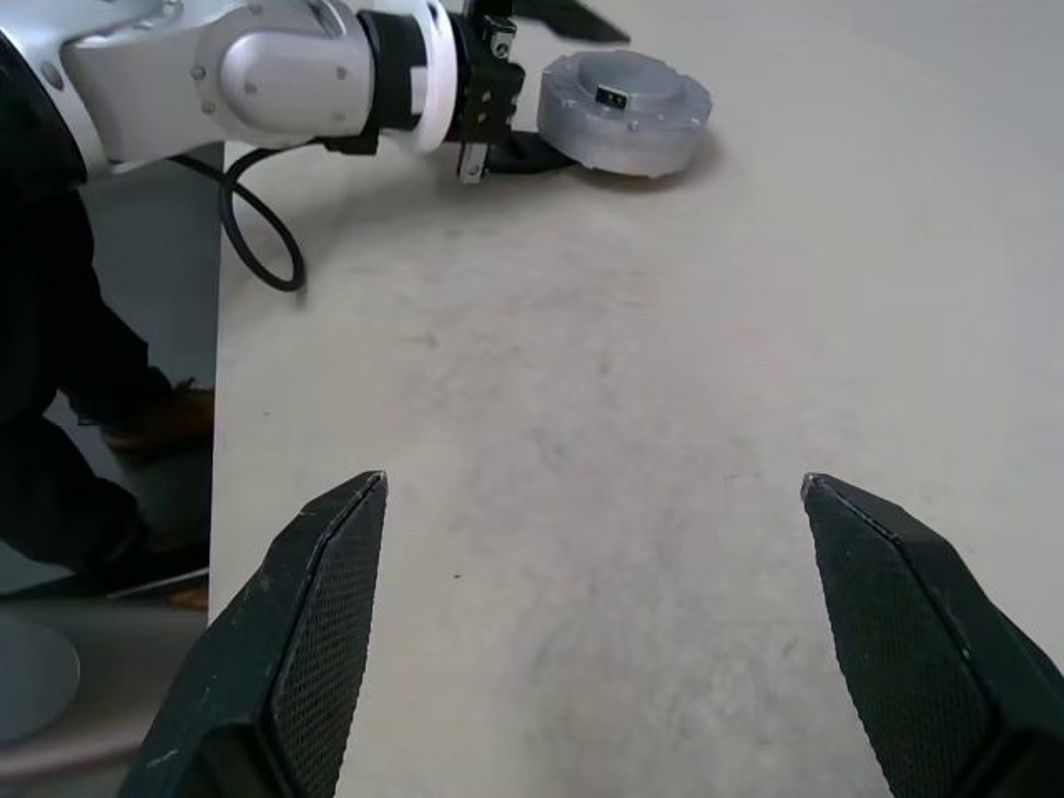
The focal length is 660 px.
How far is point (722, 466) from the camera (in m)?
0.231
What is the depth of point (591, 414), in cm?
24.7
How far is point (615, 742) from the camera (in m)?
0.172
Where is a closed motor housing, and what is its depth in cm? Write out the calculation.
Location: (625, 115)
Edge pixels: (539, 98), (705, 126)
Apparent span = sqrt((705 - 539)**2 + (126 - 98)**2) = 168 px
Real span ~ 8.4 cm
Distance = focal length * real span / apparent span = 660 * 8.4 / 168 = 33.0 cm
